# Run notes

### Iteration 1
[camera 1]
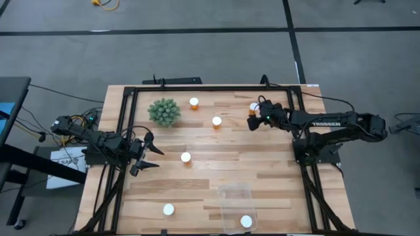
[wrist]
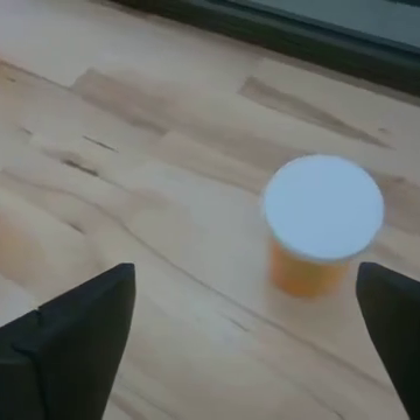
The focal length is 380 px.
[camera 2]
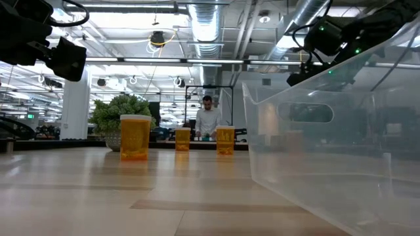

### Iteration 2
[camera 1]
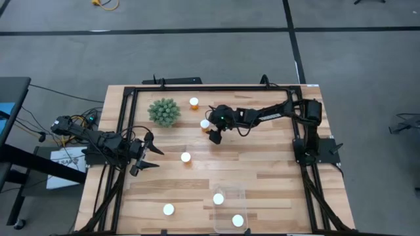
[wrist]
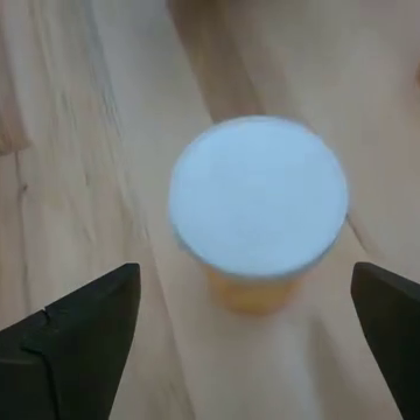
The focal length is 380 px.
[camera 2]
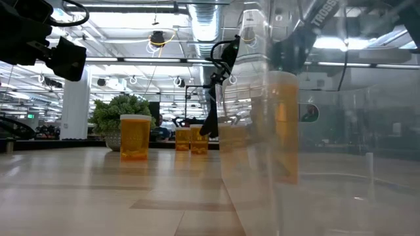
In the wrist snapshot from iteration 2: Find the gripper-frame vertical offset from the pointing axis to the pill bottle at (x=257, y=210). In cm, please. up: 2.3
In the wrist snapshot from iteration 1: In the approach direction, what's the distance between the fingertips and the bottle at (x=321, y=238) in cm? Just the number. 3.1
